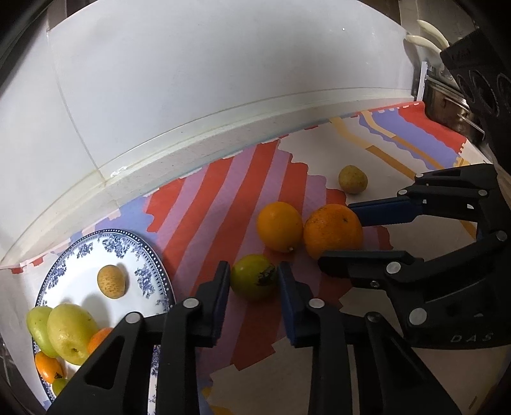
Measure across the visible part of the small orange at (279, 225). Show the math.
Real size ≈ 3.5 cm
Opposite edges: (275, 250), (284, 202)
Apparent size = √((284 - 275)² + (250 - 202)²) = 49 px
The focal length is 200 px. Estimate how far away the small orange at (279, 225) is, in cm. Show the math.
Depth = focal length × real size / apparent size = 200 × 3.5 / 49 = 14.3 cm
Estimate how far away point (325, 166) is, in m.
0.21
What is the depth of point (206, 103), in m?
0.19
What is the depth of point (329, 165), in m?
0.21
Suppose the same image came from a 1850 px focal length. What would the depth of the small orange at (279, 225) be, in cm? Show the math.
Depth = focal length × real size / apparent size = 1850 × 3.5 / 49 = 132.1 cm
